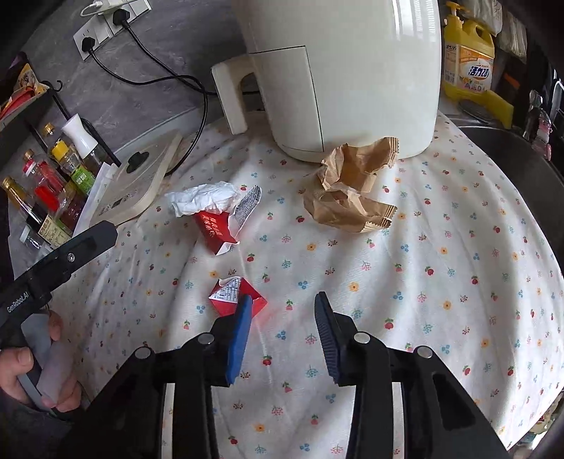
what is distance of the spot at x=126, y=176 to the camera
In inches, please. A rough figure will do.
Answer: 12
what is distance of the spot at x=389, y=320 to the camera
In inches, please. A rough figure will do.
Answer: 5
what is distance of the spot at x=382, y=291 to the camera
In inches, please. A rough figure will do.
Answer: 6
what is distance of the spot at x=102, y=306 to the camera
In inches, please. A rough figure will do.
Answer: 8
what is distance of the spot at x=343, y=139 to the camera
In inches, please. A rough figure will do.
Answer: 7
